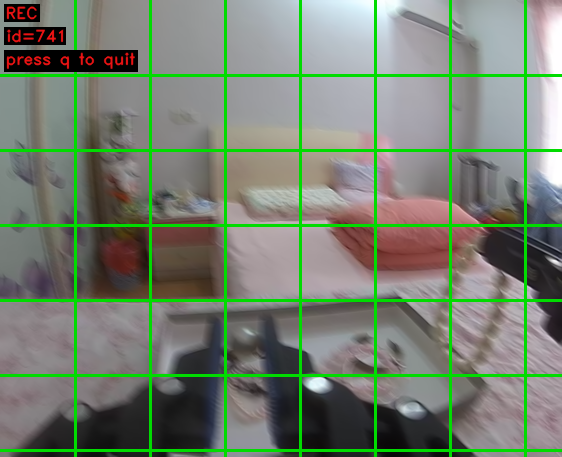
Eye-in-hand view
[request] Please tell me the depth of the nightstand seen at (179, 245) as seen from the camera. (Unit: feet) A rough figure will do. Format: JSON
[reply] {"value_ft": 6}
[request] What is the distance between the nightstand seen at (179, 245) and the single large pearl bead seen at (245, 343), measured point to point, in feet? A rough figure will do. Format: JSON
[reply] {"value_ft": 6}
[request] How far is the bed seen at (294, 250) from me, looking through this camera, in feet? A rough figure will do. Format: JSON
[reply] {"value_ft": 5}
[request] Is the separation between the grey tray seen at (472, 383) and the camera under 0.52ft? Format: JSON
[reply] {"value": false}
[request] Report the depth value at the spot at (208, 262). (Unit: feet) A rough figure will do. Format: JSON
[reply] {"value_ft": 7}
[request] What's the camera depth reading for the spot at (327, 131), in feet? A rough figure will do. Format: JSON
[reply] {"value_ft": 8}
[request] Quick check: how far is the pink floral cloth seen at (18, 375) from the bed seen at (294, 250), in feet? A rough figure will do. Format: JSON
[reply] {"value_ft": 4}
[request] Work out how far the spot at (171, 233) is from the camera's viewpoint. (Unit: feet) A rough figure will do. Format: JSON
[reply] {"value_ft": 6}
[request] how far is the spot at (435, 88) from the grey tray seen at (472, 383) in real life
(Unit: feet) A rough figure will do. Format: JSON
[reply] {"value_ft": 10}
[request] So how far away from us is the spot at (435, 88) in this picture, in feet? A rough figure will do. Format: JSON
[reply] {"value_ft": 8}
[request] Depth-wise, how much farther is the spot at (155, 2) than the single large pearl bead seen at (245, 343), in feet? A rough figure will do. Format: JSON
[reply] {"value_ft": 5}
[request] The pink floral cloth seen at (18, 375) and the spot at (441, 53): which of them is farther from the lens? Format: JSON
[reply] {"value": "spot at (441, 53)"}
